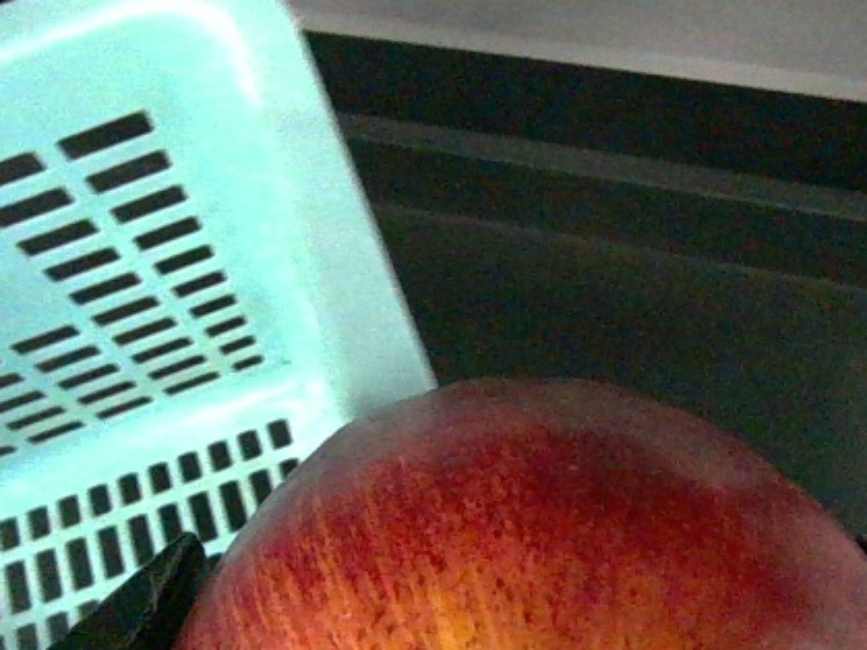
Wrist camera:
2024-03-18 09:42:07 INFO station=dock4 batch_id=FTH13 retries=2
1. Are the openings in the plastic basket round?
No, the openings in the basket are rectangular slots.
2. Tell me the distance from the camera to the apple seen at (543, 644). Measure in centimeters.
6.2 centimetres
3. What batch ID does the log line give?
The batch ID is FTH13.
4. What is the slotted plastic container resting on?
It is resting on a dark surface.
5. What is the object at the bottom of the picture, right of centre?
It is a round, red and orange fruit that looks like an apple.
